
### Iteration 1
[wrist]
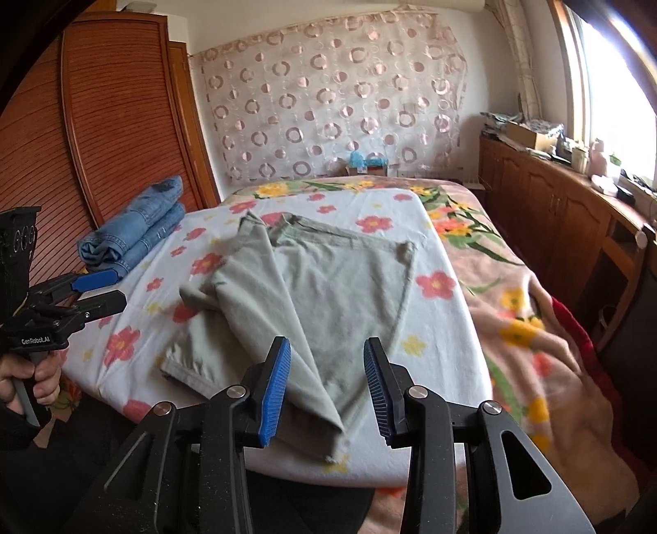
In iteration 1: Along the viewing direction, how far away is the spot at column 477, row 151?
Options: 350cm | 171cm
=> 171cm
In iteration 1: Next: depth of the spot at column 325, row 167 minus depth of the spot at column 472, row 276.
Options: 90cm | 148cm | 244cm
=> 148cm

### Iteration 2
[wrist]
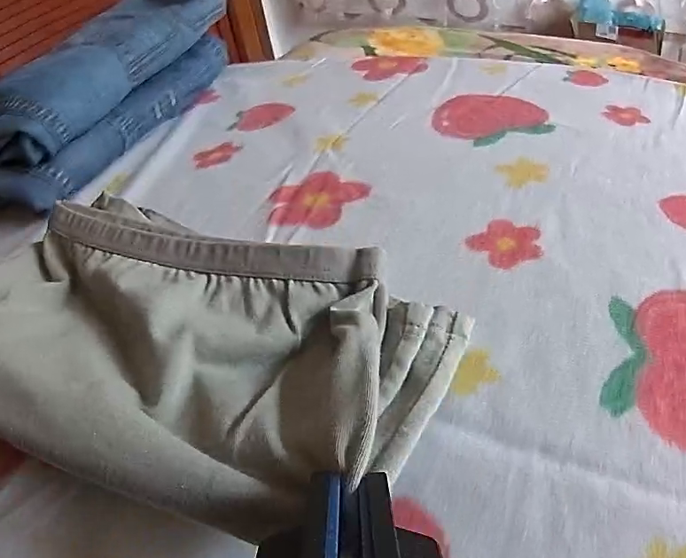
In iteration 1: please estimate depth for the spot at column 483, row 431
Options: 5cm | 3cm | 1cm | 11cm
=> 5cm
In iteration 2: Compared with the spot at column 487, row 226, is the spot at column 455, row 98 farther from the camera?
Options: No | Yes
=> Yes
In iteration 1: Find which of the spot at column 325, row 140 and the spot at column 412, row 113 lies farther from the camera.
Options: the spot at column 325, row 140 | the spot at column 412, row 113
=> the spot at column 325, row 140
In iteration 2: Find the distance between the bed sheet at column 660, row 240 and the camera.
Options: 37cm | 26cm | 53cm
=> 26cm
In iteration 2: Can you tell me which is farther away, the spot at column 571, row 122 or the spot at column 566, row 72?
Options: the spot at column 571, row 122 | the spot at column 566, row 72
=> the spot at column 566, row 72
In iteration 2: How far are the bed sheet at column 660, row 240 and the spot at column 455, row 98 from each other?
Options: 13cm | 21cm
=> 21cm
